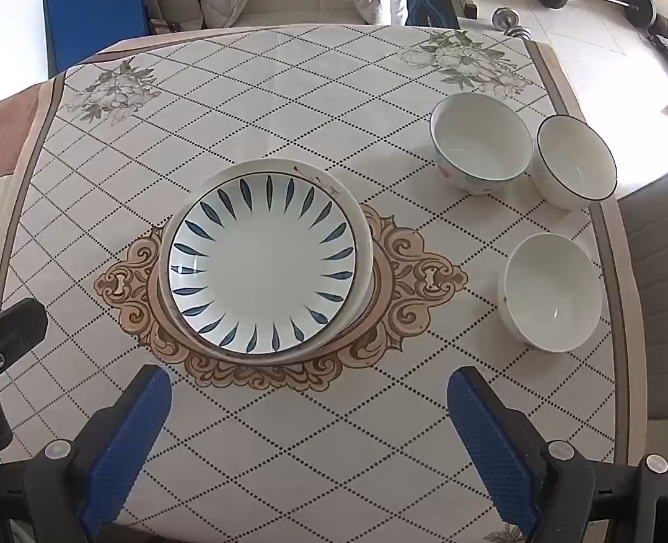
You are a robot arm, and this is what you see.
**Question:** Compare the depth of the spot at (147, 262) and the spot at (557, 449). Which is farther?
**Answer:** the spot at (147, 262)

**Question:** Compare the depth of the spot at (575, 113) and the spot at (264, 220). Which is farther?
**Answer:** the spot at (575, 113)

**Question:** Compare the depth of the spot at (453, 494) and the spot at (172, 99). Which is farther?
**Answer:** the spot at (172, 99)

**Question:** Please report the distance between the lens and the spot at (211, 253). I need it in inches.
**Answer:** 14.6 in

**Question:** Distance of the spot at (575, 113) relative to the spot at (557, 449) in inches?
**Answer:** 21.6 in

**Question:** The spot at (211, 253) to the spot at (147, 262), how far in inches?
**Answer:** 3.6 in

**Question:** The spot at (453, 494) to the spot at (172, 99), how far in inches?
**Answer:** 23.5 in

